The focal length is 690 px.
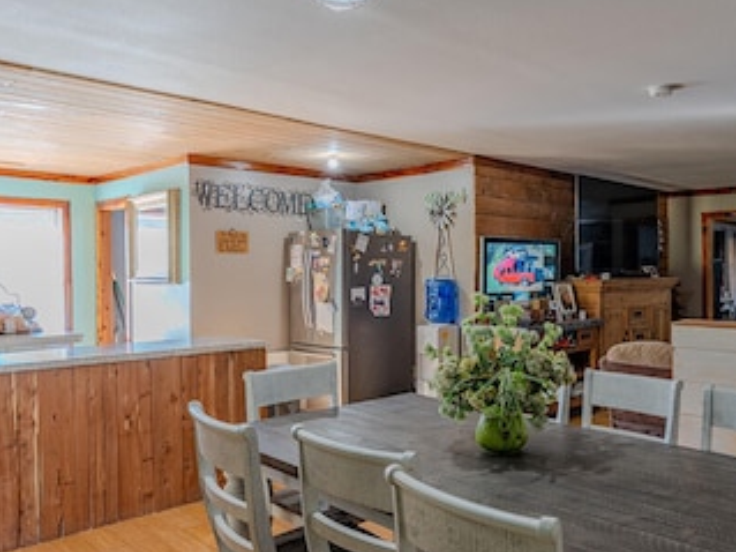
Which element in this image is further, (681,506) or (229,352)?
(229,352)

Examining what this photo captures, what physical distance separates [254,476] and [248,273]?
4.31m

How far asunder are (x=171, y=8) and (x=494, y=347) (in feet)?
5.42

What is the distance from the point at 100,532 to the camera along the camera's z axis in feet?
12.1

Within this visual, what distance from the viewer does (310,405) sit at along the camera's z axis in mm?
5441

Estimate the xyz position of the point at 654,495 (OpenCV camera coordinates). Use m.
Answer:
(0.72, 0.56, 1.64)

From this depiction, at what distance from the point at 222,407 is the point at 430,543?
2905mm

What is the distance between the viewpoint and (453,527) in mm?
1275

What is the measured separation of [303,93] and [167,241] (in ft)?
8.73

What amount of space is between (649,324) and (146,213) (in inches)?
186

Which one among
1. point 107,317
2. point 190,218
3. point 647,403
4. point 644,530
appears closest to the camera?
point 644,530

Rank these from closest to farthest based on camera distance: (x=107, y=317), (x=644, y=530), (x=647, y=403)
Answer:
(x=644, y=530) < (x=647, y=403) < (x=107, y=317)

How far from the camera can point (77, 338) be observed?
553 cm

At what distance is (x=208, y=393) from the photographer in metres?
4.07

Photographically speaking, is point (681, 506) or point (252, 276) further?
point (252, 276)

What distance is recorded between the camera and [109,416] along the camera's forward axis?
3800 mm

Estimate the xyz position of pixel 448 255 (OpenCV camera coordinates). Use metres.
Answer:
(0.73, -0.18, 5.98)

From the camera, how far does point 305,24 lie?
2.71 metres

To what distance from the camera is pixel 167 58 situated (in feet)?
10.6

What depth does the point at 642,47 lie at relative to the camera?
107 inches

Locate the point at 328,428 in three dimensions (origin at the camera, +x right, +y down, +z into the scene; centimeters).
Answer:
(-12, 53, 248)

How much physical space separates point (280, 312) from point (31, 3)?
3.88m

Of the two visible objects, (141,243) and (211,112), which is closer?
(211,112)
